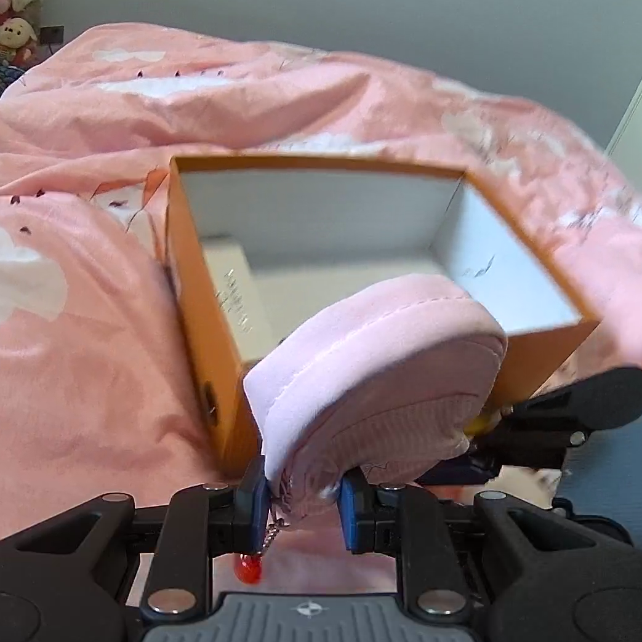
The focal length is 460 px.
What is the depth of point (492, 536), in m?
0.080
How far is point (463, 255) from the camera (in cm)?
43.5
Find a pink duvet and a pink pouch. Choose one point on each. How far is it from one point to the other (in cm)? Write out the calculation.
Pink duvet: pixel (0, 364), depth ≈ 17.4 cm
Pink pouch: pixel (380, 381), depth ≈ 10.0 cm
Gap across the image ≈ 15.4 cm
Depth gap = 17.4 - 10.0 = 7.4 cm
Total distance = √(gap across the image² + depth gap²) = √(15.4² + 7.4²) = 17.1 cm
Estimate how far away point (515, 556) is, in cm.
6.9
